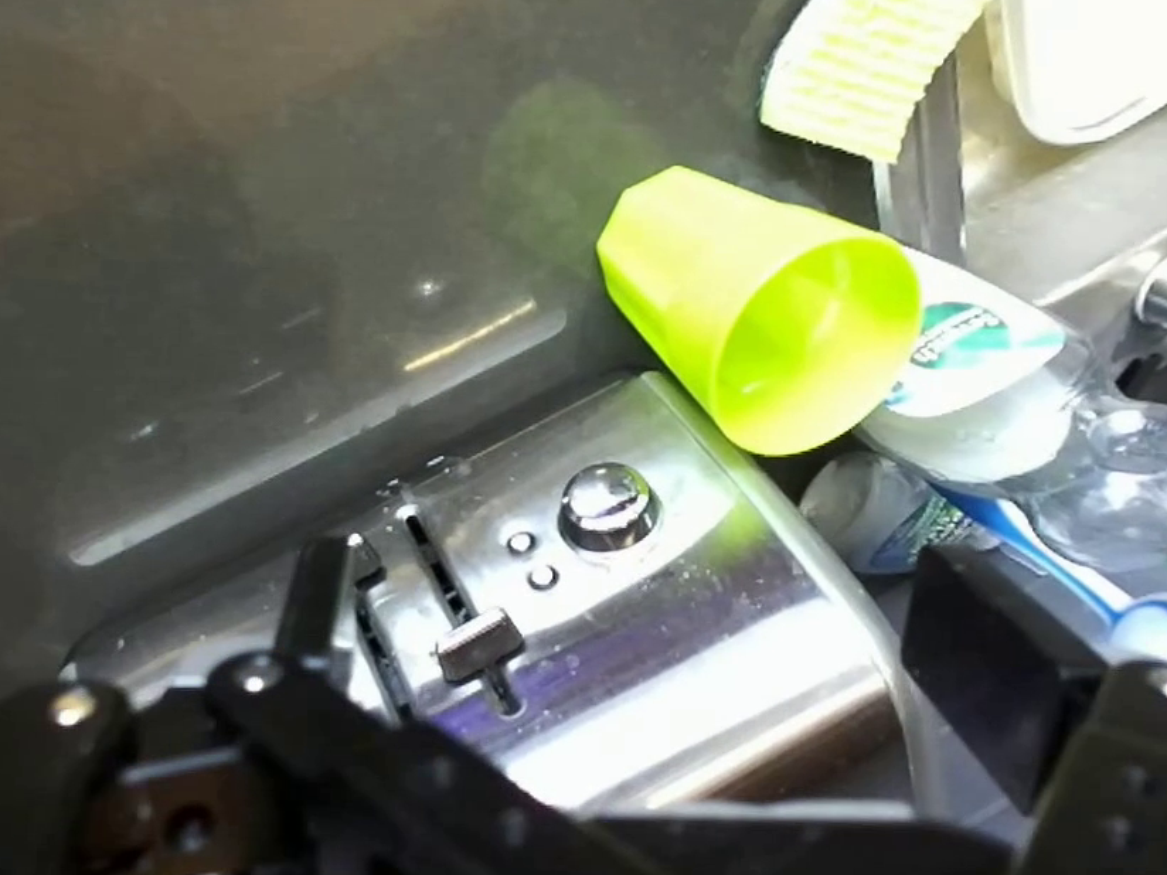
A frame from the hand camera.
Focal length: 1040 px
- the round knob at [608, 507] distance to camera: 0.38 m
- the round knob at [608, 507] grasp width: 0.04 m
